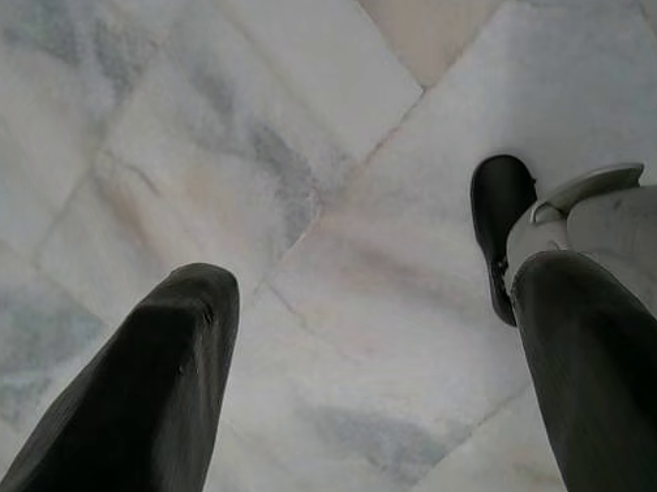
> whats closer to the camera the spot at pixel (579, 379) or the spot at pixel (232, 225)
the spot at pixel (579, 379)
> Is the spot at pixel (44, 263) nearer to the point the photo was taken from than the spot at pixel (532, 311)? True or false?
false
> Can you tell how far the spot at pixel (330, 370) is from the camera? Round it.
~68 centimetres
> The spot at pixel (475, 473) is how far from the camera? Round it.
~67 centimetres
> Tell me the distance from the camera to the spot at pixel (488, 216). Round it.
~58 centimetres
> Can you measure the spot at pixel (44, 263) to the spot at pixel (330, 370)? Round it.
~42 centimetres
